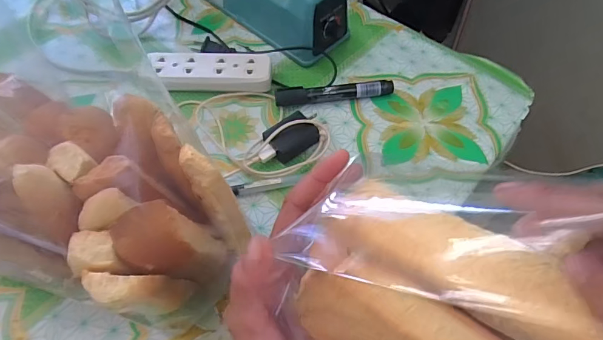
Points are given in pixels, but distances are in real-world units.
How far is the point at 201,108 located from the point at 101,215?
0.758ft

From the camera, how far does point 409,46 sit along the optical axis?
1.636 feet

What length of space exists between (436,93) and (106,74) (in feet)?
1.246

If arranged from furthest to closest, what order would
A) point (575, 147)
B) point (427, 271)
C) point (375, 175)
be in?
point (575, 147), point (375, 175), point (427, 271)

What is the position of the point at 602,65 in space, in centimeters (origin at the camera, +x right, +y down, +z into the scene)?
(61.7, -21.3, 82.8)

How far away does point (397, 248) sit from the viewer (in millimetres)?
205

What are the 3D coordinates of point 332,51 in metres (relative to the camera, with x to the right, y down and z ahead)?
(0.038, -0.145, 0.497)

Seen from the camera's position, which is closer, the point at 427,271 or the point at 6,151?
the point at 427,271

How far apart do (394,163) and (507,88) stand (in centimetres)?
17.7

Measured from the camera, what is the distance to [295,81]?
47.3 centimetres

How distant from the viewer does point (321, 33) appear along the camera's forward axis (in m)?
0.456

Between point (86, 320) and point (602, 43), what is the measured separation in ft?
3.235

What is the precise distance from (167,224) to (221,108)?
241mm

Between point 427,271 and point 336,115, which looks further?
point 336,115

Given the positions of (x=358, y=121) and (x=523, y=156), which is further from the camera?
(x=523, y=156)

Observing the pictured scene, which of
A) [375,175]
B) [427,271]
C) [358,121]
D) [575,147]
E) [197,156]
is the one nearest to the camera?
[427,271]

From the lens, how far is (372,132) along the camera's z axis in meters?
0.429

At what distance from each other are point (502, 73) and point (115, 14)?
1.565 ft

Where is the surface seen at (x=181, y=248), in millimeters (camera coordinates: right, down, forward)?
(-72, 47, 242)

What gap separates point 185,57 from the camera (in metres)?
0.460

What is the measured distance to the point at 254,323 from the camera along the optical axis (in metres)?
0.219

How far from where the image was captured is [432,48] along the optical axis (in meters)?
0.498

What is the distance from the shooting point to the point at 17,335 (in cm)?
32.1
